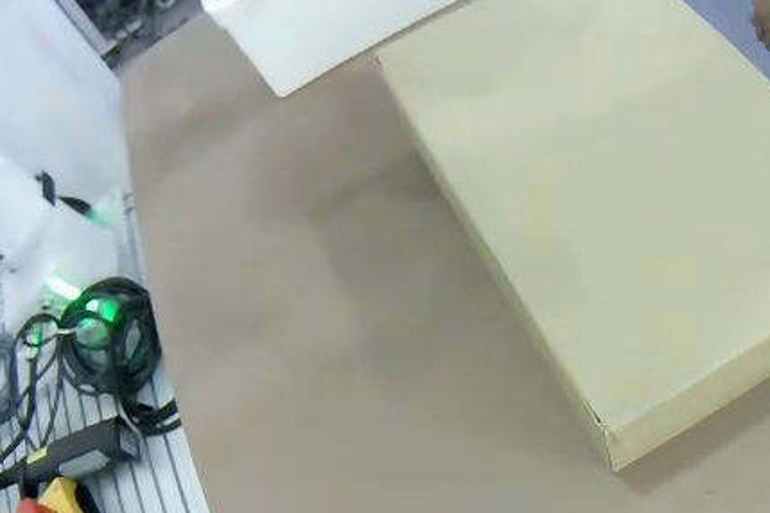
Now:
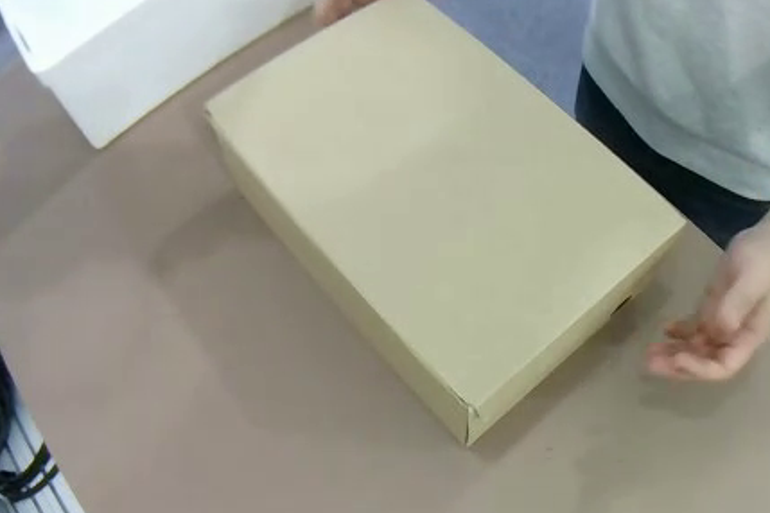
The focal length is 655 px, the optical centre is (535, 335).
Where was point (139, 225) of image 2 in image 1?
[310, 176]
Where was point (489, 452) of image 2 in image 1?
[640, 482]
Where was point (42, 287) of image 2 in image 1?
[204, 228]
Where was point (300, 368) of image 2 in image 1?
[449, 350]
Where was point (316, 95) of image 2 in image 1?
[497, 50]
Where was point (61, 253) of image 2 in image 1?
[229, 196]
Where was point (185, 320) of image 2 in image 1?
[340, 280]
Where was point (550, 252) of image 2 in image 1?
[739, 253]
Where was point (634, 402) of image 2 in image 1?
out of view
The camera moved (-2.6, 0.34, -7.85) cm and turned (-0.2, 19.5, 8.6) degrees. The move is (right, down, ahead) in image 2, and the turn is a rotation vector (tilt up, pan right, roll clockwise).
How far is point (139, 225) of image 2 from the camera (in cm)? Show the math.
Same point in image 1: (310, 176)
Lens distortion: too large to triangulate
Depth by eye ≈ 54.5 cm
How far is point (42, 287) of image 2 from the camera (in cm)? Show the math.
Same point in image 1: (204, 228)
Lens distortion: too large to triangulate
Depth by eye ≈ 51.9 cm
